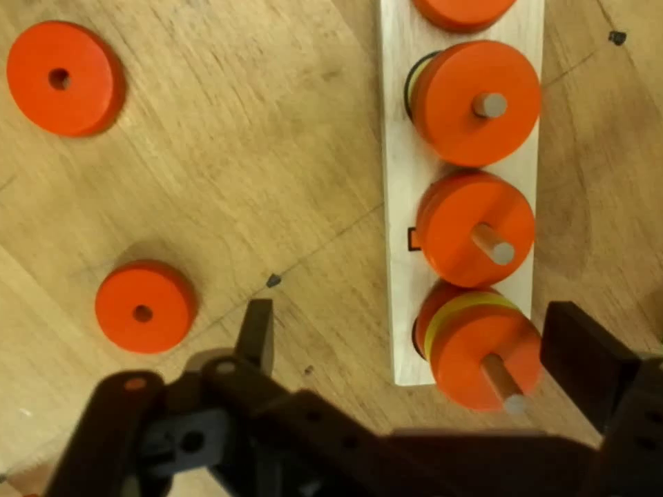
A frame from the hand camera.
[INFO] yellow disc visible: Yes.
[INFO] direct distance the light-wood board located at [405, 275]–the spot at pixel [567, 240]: 68 mm.
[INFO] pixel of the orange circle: [472, 366]
